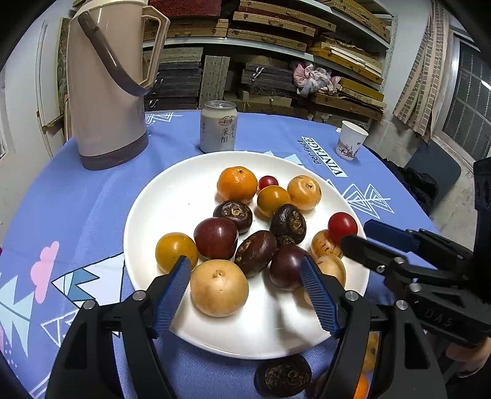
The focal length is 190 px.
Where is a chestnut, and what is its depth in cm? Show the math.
Position in the image: (255, 252)
Opposite edges: (246, 238), (267, 265)
Span in the image = sqrt((267 - 246)^2 + (265 - 238)^2) = 34 px
Actual span ≈ 2.8 cm
Distance from the camera = focal length * actual span / span in the image = 190 * 2.8 / 34 = 15.6 cm
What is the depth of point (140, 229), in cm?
16.3
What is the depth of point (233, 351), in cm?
9.6
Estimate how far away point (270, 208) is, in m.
0.204
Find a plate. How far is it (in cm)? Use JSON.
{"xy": [172, 196], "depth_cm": 21.3}
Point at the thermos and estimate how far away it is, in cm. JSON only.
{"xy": [107, 82], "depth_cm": 17.3}
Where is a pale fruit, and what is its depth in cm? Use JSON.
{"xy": [218, 288], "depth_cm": 11.9}
